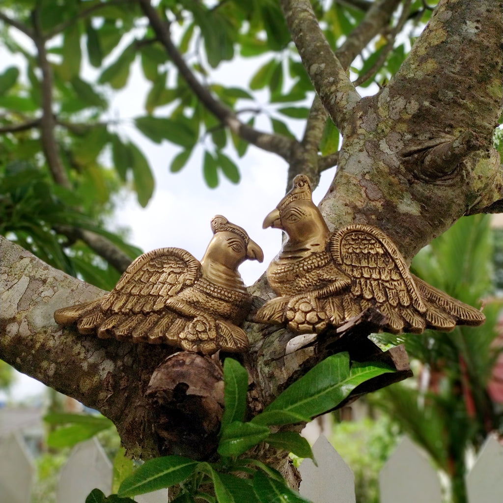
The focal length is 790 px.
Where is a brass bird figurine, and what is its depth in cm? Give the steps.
Location: (348, 275)
Edges: (264, 227), (481, 323)
Size in pixels = √((481 − 264)² + (323 − 227)²) = 237 px
Actual size ≈ 18.1 cm
Depth = focal length × actual size / size in pixels = 790 × 18.1 / 237 = 60.3 cm
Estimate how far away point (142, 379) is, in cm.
62.1
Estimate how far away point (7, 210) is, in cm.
99.4
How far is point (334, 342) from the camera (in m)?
0.576
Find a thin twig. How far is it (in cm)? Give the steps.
Location: (47, 108)
Edges: (35, 10), (59, 183)
Size in pixels = √((59 − 35)² + (183 − 10)²) = 175 px
Actual size ≈ 29.9 cm
Depth = focal length × actual size / size in pixels = 790 × 29.9 / 175 = 135.0 cm
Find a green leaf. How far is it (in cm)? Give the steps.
Location: (323, 386)
Edges: (253, 420), (383, 365)
Size in pixels = √((383 − 253)² + (420 − 365)²) = 141 px
Actual size ≈ 10.1 cm
Depth = focal length × actual size / size in pixels = 790 × 10.1 / 141 = 56.6 cm
